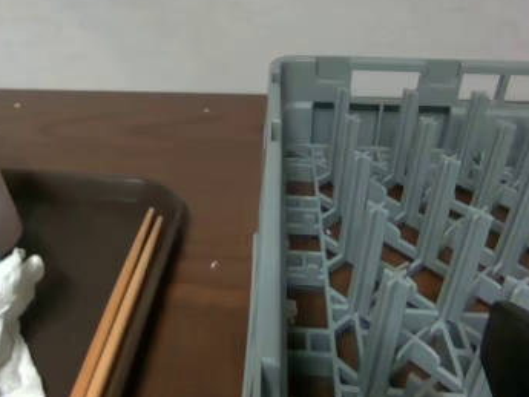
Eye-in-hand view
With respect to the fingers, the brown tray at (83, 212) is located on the left.
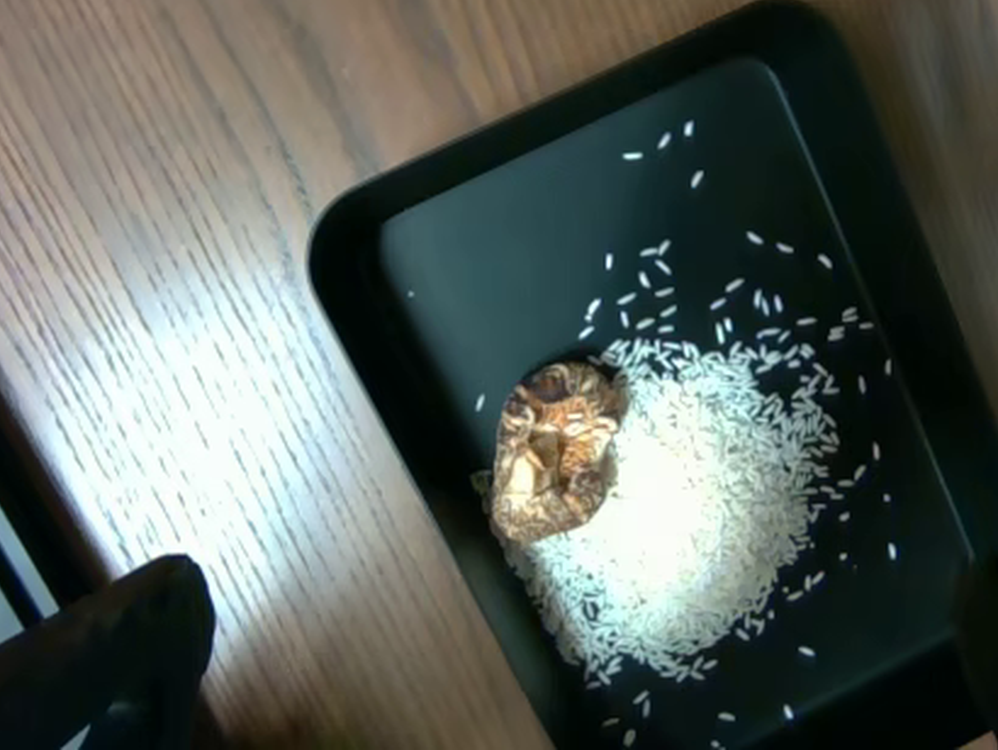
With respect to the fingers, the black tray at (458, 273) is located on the left.
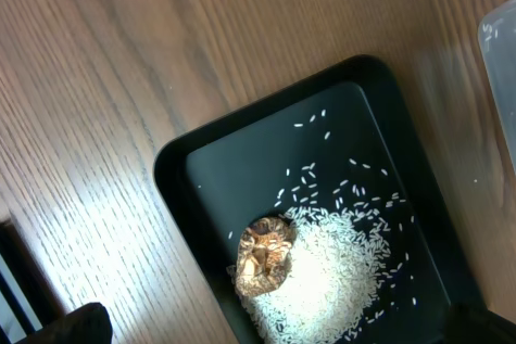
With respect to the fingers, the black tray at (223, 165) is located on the left.
